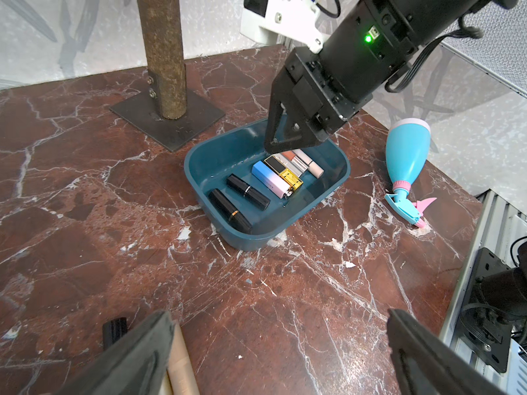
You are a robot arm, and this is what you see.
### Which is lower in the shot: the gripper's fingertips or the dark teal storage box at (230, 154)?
The gripper's fingertips.

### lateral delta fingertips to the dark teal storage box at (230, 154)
Left: 8.0 cm.

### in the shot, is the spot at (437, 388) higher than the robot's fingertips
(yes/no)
No.

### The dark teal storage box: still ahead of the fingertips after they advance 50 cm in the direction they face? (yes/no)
No.

